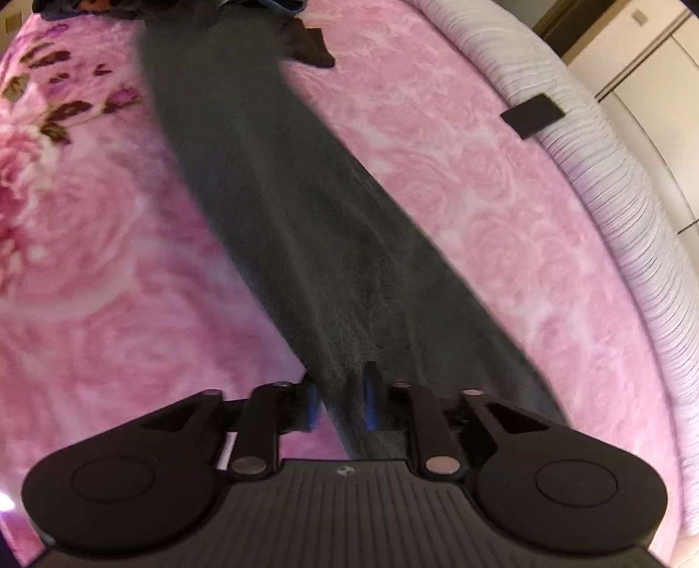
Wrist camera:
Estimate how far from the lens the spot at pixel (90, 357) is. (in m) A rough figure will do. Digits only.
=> 0.15
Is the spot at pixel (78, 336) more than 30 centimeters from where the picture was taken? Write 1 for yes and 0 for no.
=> 0
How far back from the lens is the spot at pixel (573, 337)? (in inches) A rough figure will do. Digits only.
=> 13
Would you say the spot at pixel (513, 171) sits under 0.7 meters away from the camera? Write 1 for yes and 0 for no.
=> 1
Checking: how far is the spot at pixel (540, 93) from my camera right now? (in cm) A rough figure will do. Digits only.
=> 51
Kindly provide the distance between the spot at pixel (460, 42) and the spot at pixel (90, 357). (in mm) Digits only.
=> 908
